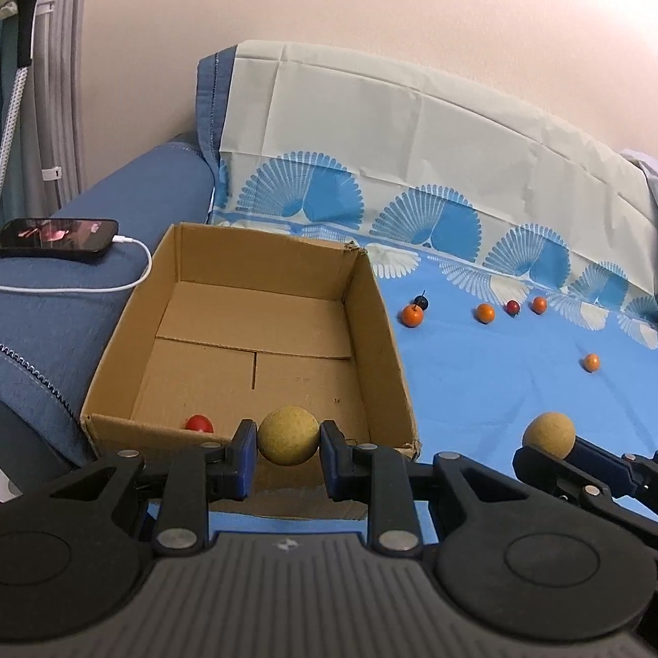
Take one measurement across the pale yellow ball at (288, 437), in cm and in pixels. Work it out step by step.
Real span ≈ 2.3 cm
Opposite edges: (288, 406), (288, 465)
Apparent span = 465 − 406 = 59 px
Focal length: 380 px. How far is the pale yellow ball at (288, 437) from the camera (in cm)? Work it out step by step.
Depth = focal length × real span ÷ apparent span = 380 × 2.3 ÷ 59 = 14.8 cm
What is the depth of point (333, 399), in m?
0.45
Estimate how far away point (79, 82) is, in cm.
75.5
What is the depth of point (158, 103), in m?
0.83
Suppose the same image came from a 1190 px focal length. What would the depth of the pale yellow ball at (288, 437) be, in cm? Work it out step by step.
Depth = focal length × real span ÷ apparent span = 1190 × 2.3 ÷ 59 = 46.4 cm
